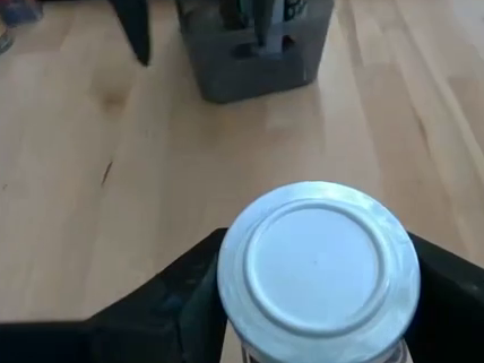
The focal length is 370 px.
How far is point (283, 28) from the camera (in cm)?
31.5
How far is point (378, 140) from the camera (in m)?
0.34
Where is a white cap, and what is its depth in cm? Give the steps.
Position in the image: (319, 276)
Edges: (218, 282), (418, 282)
Size in pixels = 418 - 218 = 200 px
True size ≈ 4.3 cm
Depth = focal length · true size / size in pixels = 370 · 4.3 / 200 = 8.0 cm
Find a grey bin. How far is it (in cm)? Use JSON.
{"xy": [239, 75], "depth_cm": 33.8}
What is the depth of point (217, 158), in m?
0.33
